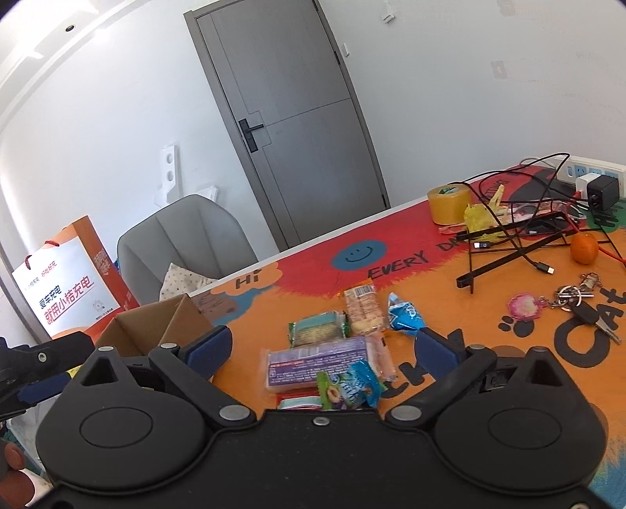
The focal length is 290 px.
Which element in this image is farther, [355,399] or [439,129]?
[439,129]

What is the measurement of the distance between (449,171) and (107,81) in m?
2.208

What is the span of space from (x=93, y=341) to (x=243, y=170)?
5.156ft

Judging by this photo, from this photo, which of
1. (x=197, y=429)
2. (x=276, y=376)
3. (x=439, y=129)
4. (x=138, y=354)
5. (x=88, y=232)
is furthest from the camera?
(x=439, y=129)

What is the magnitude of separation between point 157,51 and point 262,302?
1970 mm

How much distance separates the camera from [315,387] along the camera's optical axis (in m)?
0.265

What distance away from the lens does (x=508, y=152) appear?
0.704 meters

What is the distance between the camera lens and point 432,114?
1.019m

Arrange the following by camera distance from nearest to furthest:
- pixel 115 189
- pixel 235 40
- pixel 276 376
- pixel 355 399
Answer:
pixel 355 399
pixel 276 376
pixel 235 40
pixel 115 189

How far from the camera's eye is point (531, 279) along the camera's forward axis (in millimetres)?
283

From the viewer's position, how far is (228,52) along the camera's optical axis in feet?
4.842

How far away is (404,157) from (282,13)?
50.59 inches

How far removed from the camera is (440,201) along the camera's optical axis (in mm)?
452

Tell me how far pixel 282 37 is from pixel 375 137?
0.934 meters

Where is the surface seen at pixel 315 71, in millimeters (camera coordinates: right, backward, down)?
(-42, -1637, -1226)

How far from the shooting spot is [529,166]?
560 millimetres

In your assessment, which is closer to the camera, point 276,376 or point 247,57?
point 276,376

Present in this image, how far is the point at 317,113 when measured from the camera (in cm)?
176.0

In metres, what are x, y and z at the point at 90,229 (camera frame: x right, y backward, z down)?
(-0.466, -0.454, -0.058)

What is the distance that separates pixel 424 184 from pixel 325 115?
0.841 m

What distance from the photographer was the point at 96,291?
1.391ft

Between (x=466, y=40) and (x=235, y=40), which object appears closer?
(x=466, y=40)

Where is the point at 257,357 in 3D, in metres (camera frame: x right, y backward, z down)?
(-0.081, -0.347, 0.124)
